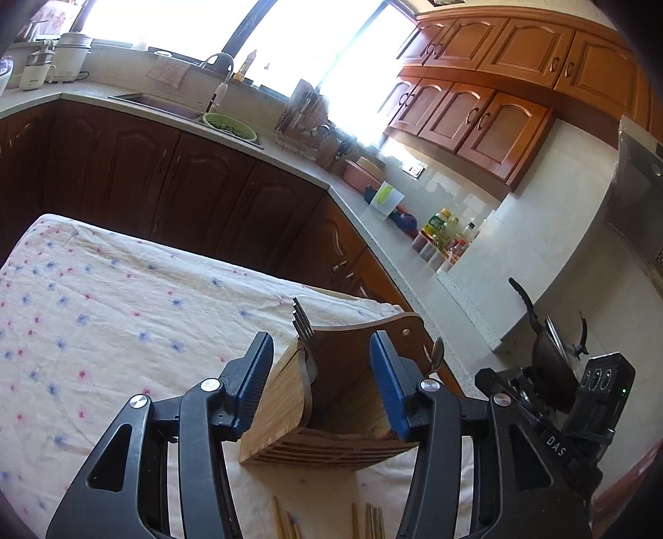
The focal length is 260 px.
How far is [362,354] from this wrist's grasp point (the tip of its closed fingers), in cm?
6.9

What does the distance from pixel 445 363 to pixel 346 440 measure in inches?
18.13

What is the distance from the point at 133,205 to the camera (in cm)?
92.2

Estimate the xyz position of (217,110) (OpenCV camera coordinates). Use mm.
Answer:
(-578, -923, 1166)

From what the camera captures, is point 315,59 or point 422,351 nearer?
point 422,351

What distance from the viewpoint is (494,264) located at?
2.422 ft

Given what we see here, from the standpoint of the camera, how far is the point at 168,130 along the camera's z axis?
0.781 m

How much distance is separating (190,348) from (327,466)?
7.62 inches

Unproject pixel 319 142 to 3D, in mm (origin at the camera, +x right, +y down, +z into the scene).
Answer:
(4, -755, 1351)

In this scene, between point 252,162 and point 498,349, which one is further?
point 252,162

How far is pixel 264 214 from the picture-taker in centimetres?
116.5

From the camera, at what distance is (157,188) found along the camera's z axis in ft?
3.011

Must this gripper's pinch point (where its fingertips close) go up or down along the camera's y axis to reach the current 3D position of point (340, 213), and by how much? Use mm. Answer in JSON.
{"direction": "up", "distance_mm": 272}

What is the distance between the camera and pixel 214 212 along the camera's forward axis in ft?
3.575

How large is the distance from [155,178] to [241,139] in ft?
1.381

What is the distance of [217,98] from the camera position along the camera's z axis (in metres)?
1.058

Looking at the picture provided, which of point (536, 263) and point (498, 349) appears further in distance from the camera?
point (498, 349)

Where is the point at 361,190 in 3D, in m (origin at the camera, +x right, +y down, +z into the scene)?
(0.255, -0.489, 1.472)

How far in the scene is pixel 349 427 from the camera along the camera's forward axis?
177 mm

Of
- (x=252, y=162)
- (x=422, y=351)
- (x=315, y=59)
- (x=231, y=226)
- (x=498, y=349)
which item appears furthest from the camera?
(x=315, y=59)

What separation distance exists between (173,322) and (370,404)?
0.761 feet

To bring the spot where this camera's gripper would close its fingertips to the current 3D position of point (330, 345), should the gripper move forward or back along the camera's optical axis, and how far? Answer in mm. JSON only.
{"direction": "forward", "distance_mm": 44}

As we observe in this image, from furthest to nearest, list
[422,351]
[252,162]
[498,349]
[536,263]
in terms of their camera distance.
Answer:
[252,162]
[498,349]
[536,263]
[422,351]

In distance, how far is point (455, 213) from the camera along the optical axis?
3.758ft

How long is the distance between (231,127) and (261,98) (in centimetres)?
38.7

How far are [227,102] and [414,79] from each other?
1.164 meters

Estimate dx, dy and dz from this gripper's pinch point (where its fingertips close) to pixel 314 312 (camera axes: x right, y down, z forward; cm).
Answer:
(-0.8, 3.3, 29.4)
